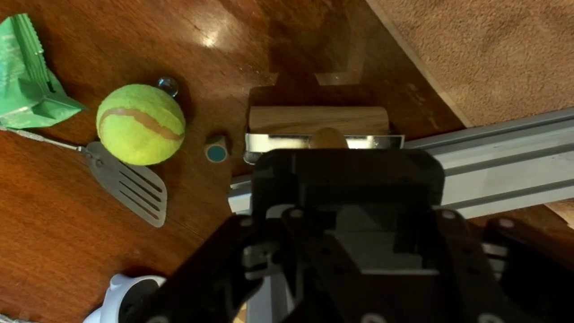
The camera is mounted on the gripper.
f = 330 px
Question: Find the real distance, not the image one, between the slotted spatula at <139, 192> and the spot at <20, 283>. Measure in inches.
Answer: That's roughly 7.9 inches.

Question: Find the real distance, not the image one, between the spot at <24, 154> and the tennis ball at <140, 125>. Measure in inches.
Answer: That's roughly 5.8 inches.

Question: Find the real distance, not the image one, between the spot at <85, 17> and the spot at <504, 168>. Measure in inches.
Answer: That's roughly 14.7 inches.

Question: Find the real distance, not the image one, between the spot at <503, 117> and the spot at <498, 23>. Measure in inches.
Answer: That's roughly 3.5 inches.

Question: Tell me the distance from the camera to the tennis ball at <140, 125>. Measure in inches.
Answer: Looks like 9.2 inches.

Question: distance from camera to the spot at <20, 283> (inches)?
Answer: 14.2 inches.

